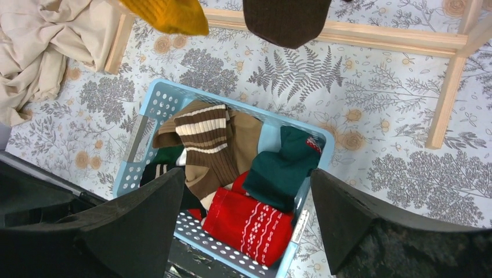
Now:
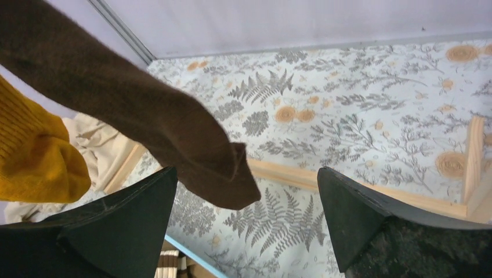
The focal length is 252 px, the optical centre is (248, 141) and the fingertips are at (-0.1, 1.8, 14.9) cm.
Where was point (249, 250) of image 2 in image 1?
[276, 99]
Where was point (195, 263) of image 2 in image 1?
[237, 113]
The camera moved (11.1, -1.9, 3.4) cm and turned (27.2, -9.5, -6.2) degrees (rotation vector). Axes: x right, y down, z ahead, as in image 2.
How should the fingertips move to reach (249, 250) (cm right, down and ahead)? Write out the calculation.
Match in image 1: (276, 99)
Lens distortion: small
Without the rotation = (276, 99) rotated by (-27.2, 9.5, 6.2) degrees = (320, 228)
Disparity in x = 320 - 249 = 71 px
Pixels from centre = 320 - 248 = 72 px
Depth = (focal length * move right - pixels from centre * move ahead) / disparity = (252 * 11.1 - 72 * 3.4) / 71 = (2797.2 - 244.8) / 71 = 2552.4 / 71 = 35.9 cm
Right of the camera = (x - centre x) * depth / focal length = (249 - 248) * 35.9 / 252 = 0.1 cm
Down from the camera = (y - centre y) * depth / focal length = (250 - 141) * 35.9 / 252 = 15.5 cm
Offset = (right, down, depth) - fingertips = (0.1, 15.5, 35.9) - (-0.1, 1.8, 14.9) = (0.2, 13.7, 21.0) cm
If I closed now, would that point be between the fingertips? no
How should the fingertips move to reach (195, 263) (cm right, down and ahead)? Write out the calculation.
Match in image 1: (237, 113)
Lens distortion: small
Without the rotation = (237, 113) rotated by (-27.2, 9.5, 6.2) degrees = (277, 239)
Disparity in x = 277 - 195 = 82 px
Pixels from centre = 277 - 248 = 29 px
Depth = (focal length * move right - pixels from centre * move ahead) / disparity = (252 * 11.1 - 29 * 3.4) / 82 = (2797.2 - 98.6) / 82 = 2698.6 / 82 = 32.9 cm
Right of the camera = (x - centre x) * depth / focal length = (195 - 248) * 32.9 / 252 = -6.9 cm
Down from the camera = (y - centre y) * depth / focal length = (263 - 141) * 32.9 / 252 = 15.9 cm
Offset = (right, down, depth) - fingertips = (-6.9, 15.9, 32.9) - (-0.1, 1.8, 14.9) = (-6.8, 14.1, 18.0) cm
If I closed now, would that point be between the fingertips? no
